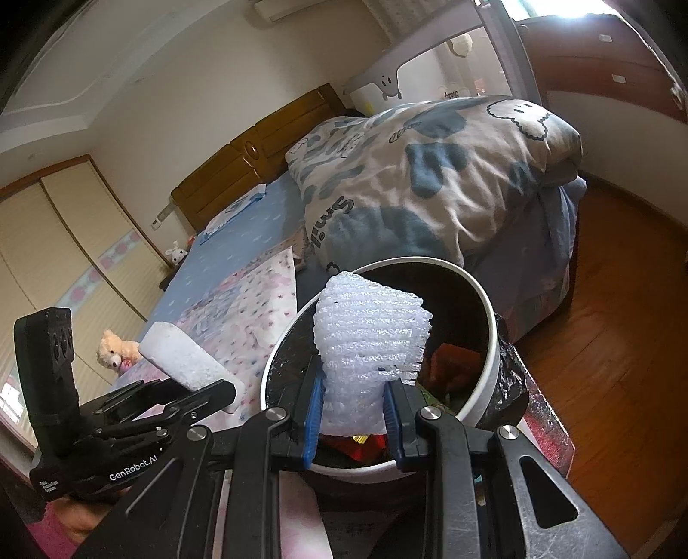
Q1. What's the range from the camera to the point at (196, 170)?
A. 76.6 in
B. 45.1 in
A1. A

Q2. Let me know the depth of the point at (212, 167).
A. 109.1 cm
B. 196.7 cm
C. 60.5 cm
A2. B

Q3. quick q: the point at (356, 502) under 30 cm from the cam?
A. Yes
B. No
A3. A

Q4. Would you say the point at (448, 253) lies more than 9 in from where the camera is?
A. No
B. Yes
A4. B

